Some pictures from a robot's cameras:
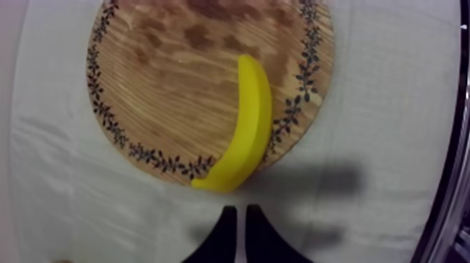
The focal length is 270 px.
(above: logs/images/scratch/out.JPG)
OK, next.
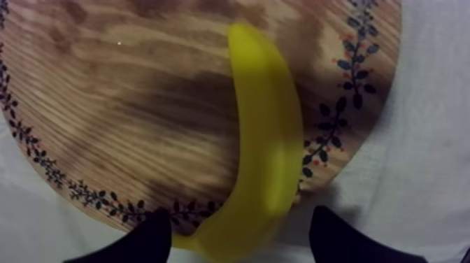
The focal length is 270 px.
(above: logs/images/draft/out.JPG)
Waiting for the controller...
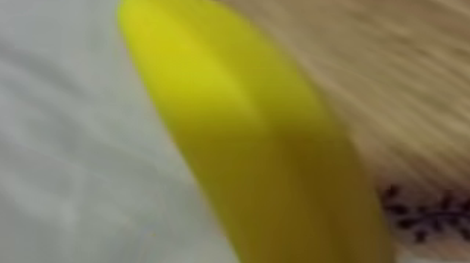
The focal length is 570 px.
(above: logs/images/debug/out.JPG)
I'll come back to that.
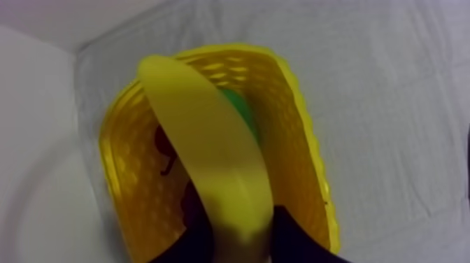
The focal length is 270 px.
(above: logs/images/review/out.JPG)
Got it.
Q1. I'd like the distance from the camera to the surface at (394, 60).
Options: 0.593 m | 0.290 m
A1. 0.290 m

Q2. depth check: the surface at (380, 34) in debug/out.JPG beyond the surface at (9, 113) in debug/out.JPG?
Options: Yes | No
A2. No

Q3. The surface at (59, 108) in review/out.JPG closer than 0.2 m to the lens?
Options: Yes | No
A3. No

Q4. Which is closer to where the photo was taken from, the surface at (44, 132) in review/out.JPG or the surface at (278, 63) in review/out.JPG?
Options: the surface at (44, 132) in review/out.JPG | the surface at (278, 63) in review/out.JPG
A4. the surface at (278, 63) in review/out.JPG

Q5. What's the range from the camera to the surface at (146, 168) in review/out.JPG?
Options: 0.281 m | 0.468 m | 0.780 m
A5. 0.281 m

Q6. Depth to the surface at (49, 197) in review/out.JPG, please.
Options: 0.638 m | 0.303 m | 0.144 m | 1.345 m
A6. 0.303 m

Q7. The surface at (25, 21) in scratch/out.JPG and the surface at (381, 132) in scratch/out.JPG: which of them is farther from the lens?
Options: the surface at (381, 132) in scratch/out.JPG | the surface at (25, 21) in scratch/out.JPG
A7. the surface at (25, 21) in scratch/out.JPG

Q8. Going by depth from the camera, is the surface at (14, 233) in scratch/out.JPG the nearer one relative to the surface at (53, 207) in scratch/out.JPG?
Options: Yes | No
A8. No

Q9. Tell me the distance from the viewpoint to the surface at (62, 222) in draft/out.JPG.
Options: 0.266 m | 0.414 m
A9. 0.266 m

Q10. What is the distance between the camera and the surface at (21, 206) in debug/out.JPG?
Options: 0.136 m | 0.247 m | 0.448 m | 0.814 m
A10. 0.448 m

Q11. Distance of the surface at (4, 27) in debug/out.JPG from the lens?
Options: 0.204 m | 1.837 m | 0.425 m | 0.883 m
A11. 0.425 m

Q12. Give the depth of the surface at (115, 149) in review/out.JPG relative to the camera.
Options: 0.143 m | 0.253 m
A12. 0.253 m

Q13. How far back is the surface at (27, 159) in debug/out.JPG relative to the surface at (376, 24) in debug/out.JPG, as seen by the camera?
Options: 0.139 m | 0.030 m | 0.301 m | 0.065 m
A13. 0.139 m

